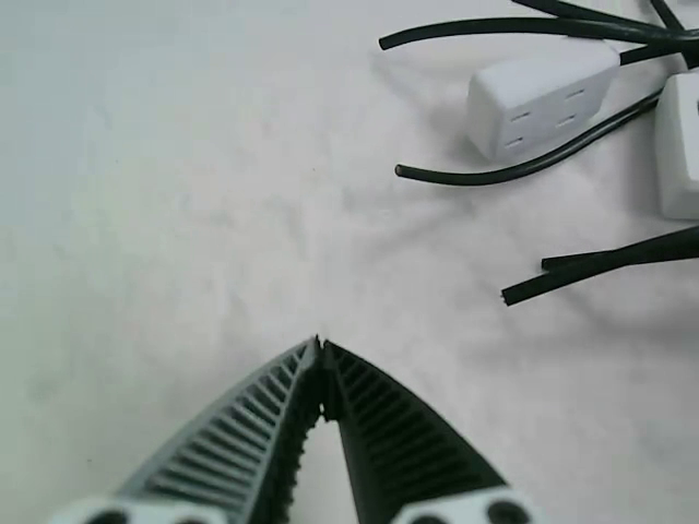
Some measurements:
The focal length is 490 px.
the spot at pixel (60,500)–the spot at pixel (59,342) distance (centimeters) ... 6
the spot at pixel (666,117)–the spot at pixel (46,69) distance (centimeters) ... 29
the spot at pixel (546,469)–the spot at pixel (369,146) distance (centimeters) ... 13
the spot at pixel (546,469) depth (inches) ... 6
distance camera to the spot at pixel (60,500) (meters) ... 0.17
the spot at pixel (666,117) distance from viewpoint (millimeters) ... 168
